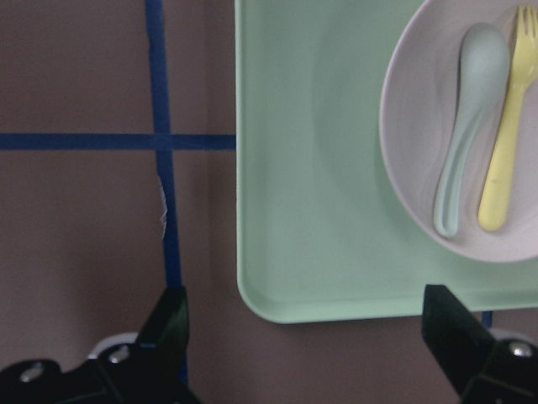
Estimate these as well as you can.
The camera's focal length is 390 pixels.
Relative to where the gripper currently aims, the plate at pixel (419,98) lies 7.5 cm to the right and 8.2 cm up.
The up/down offset of the spoon at pixel (484,56) from the tool axis, in the tool frame, is 10.7 cm up.
Relative to the end effector, the fork falls on the right.
The lateral shift required before the jaws line up with the spoon at pixel (484,56) is 11.4 cm to the right.
The plate at pixel (419,98) sits 24.4 cm from the camera.
Along the tool axis, the spoon at pixel (484,56) sits beyond the tool tip by 10.8 cm.
Measured along the approach axis, the fingertips are short of the fork by 11.6 cm.
